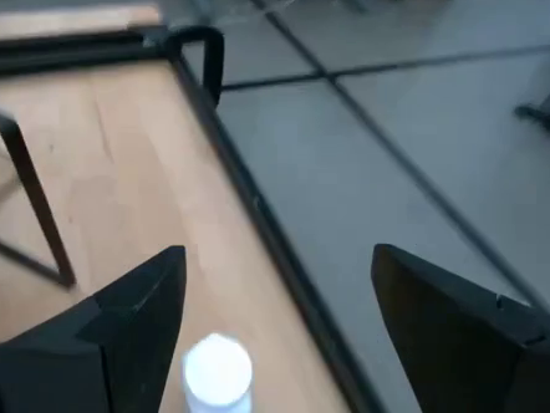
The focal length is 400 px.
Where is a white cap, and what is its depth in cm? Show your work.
Position in the image: (217, 362)
Edges: (183, 372), (251, 372)
Size in the image = 251 - 183 = 68 px
Physical size ≈ 3.9 cm
Distance from the camera = focal length * physical size / size in the image = 400 * 3.9 / 68 = 22.9 cm
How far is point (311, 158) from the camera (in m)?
1.740
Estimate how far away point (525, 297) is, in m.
1.399
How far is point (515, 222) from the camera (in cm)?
163.5
